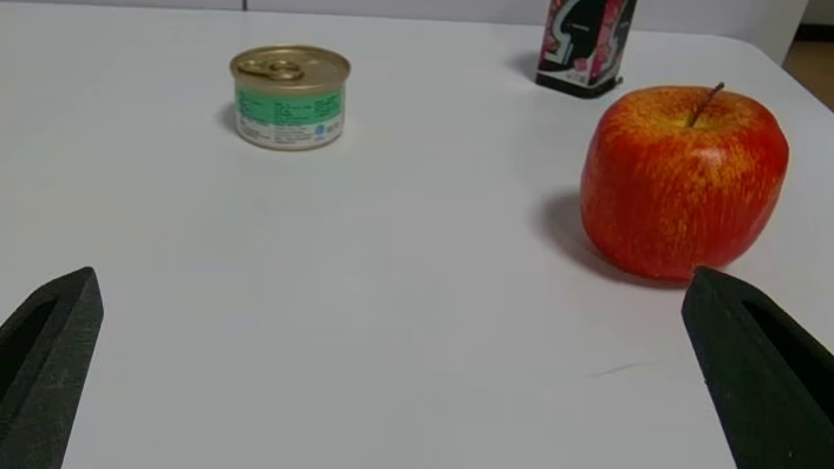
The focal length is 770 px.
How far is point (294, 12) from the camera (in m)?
0.597
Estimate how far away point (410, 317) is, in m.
0.310
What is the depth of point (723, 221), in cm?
29.4
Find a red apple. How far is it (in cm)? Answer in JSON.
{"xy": [683, 182], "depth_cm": 28.9}
